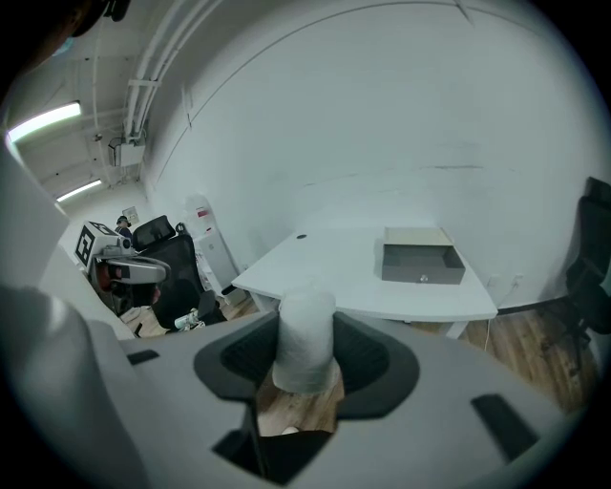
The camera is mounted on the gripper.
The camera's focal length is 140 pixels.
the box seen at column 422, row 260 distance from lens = 40.8 cm
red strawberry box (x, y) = red strawberry box not visible
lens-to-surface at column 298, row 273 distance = 52.8 cm
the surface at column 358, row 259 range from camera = 52.1 cm
